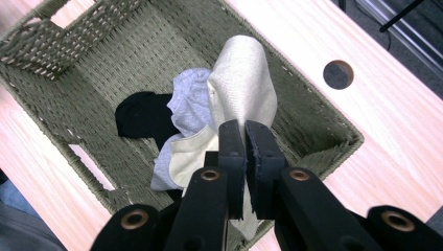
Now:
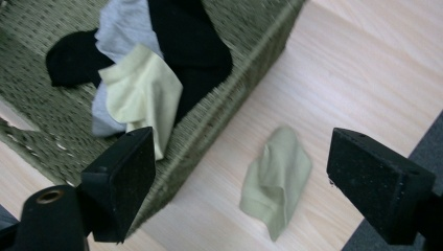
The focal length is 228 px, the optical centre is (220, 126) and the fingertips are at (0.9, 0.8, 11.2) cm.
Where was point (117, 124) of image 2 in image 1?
[173, 184]
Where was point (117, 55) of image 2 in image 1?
[187, 132]
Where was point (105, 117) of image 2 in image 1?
[163, 176]
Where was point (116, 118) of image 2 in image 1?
[174, 180]
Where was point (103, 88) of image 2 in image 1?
[168, 152]
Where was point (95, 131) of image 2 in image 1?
[153, 185]
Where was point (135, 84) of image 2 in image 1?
[197, 157]
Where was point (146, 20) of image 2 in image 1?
[210, 97]
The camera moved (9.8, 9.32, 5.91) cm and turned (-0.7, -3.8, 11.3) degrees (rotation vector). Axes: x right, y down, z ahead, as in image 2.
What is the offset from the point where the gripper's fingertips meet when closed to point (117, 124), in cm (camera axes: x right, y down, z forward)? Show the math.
In image 1: (173, 184)
Lens distortion: small
Without the rotation = (173, 184) rotated by (0.7, 3.8, -11.3) degrees = (200, 187)
Shift in x = 200 − 117 = 83 px
Pixels from centre = 200 − 220 = -20 px
Depth = (focal length × move right − pixels from centre × move ahead) / shift = (228 × 9.8 − (-20) × 5.91) / 83 = (2234.4 − (-118.2)) / 83 = 2352.6 / 83 = 28.3 cm
Right of the camera = (x − centre x) × depth / focal length = (117 − 220) × 28.3 / 228 = -12.8 cm
Down from the camera = (y − centre y) × depth / focal length = (124 − 126) × 28.3 / 228 = -0.2 cm
From the fingertips = (right, down, depth) − fingertips = (-12.8, -0.2, 28.3) − (0.9, 0.8, 11.2) = (-13.7, -1.0, 17.1) cm
Is that point where the fingertips would close? no
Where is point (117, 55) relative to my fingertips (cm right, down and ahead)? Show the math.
In image 1: (187, 132)
Lens distortion: small
Without the rotation = (187, 132) rotated by (0.7, 3.8, -11.3) degrees = (204, 134)
Shift in x = 204 − 117 = 87 px
Pixels from centre = 204 − 220 = -16 px
Depth = (focal length × move right − pixels from centre × move ahead) / shift = (228 × 9.8 − (-16) × 5.91) / 87 = (2234.4 − (-94.56)) / 87 = 2328.96 / 87 = 26.8 cm
Right of the camera = (x − centre x) × depth / focal length = (117 − 220) × 26.8 / 228 = -12.1 cm
Down from the camera = (y − centre y) × depth / focal length = (55 − 126) × 26.8 / 228 = -8.3 cm
From the fingertips = (right, down, depth) − fingertips = (-12.1, -8.3, 26.8) − (0.9, 0.8, 11.2) = (-13.0, -9.1, 15.6) cm
Is that point where the fingertips would close? no
